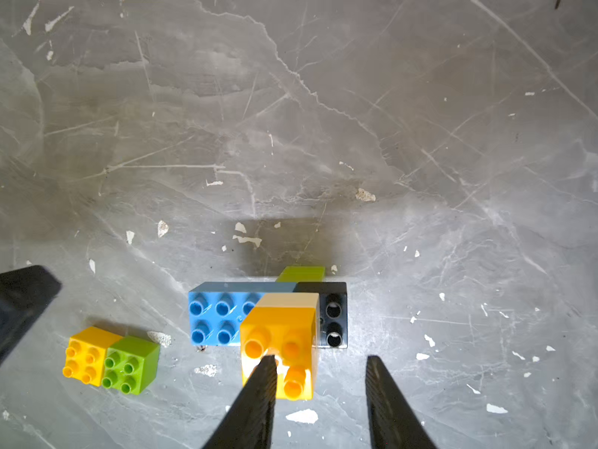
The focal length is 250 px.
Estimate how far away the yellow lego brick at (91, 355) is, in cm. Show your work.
Physical span ≈ 3.3 cm
Edge pixels: (67, 347), (104, 360)
Span in pixels = √((104 − 67)² + (360 − 347)²) = 39 px
Distance = focal length × physical span ÷ span in pixels = 250 × 3.3 ÷ 39 = 21.2 cm
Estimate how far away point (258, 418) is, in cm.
7.3
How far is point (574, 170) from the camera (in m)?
0.185
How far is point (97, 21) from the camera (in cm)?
20.1
